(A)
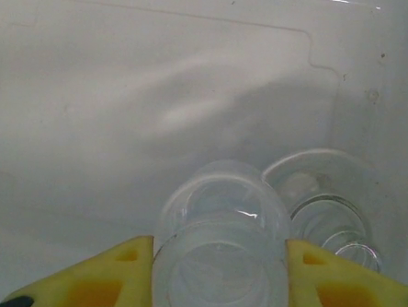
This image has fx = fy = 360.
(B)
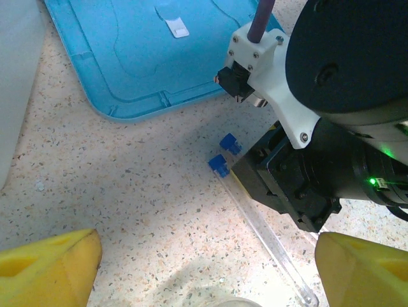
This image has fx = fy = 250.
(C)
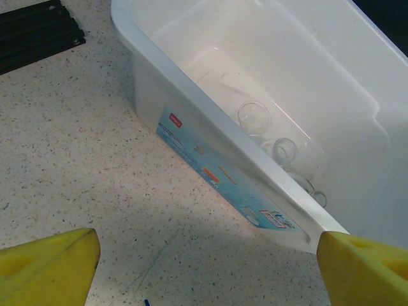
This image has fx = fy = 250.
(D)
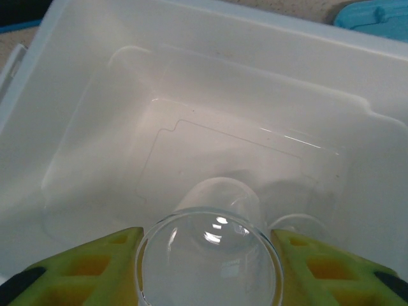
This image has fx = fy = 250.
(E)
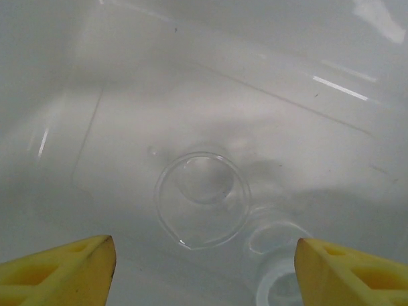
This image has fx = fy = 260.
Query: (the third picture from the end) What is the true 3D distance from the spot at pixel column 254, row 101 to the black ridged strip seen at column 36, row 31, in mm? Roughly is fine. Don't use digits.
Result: Three hundred fourteen millimetres.
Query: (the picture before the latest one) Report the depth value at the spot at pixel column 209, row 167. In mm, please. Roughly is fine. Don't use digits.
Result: Three hundred twenty-four millimetres.
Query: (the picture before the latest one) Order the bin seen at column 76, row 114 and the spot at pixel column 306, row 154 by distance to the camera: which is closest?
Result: The bin seen at column 76, row 114.
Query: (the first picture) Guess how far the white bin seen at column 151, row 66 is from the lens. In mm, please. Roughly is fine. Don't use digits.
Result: Two hundred twenty millimetres.
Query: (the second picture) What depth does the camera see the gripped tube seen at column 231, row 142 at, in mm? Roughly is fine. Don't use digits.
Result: Two hundred fifty-three millimetres.
